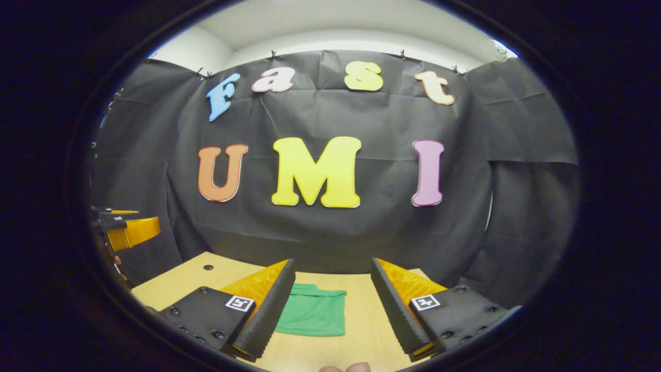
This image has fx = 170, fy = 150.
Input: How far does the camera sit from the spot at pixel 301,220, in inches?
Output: That's 25.2 inches.
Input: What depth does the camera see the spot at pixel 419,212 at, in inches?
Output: Somewhere near 24.4 inches.
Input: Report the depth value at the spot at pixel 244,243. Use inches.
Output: It's 25.6 inches away.
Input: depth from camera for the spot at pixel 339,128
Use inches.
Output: The spot at pixel 339,128 sits about 24.8 inches away.
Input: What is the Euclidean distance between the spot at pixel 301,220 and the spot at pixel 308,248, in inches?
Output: Looks like 5.7 inches.
